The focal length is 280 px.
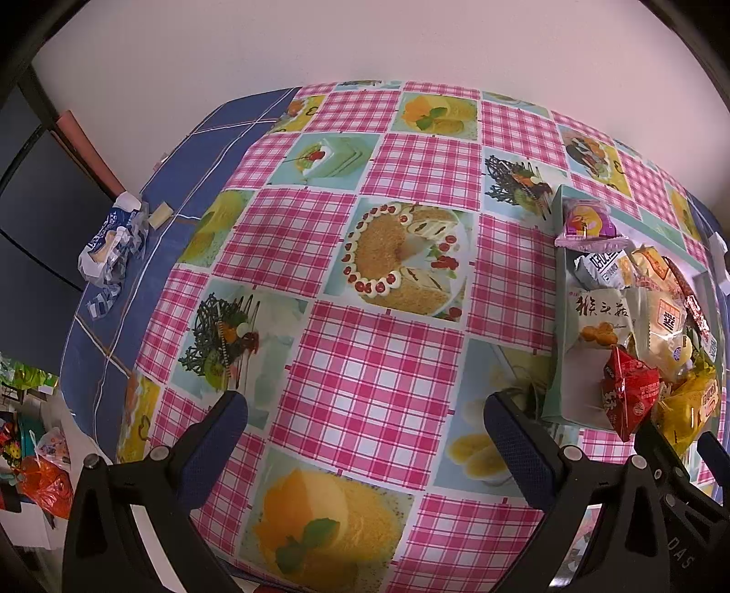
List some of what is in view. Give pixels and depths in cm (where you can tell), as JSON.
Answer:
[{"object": "tray", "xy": [560, 363], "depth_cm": 15.3}, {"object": "checked pink tablecloth", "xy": [365, 356], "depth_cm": 20.1}, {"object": "crumpled blue-white wrapper", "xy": [110, 241]}, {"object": "red packet", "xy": [630, 392]}]

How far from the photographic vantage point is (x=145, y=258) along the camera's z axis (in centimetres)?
28.2

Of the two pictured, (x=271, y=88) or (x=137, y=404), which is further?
(x=271, y=88)

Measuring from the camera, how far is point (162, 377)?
21.4 centimetres

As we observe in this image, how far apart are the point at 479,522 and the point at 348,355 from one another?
15.8 cm

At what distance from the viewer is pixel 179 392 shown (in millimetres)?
207

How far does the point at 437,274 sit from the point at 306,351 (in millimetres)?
118

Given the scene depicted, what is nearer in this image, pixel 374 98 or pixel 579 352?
pixel 579 352

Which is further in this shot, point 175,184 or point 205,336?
point 175,184

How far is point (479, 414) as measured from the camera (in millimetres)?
174

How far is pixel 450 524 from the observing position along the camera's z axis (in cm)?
14.3

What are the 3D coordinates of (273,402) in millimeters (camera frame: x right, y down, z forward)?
(-68, 67, 196)

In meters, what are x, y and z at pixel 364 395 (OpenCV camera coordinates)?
(0.001, 0.058, 0.191)

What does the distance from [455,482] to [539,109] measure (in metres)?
0.494

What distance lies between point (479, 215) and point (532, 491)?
0.231m

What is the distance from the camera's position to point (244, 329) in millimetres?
222

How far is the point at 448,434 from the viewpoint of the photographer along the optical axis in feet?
0.563

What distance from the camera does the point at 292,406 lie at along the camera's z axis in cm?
19.3
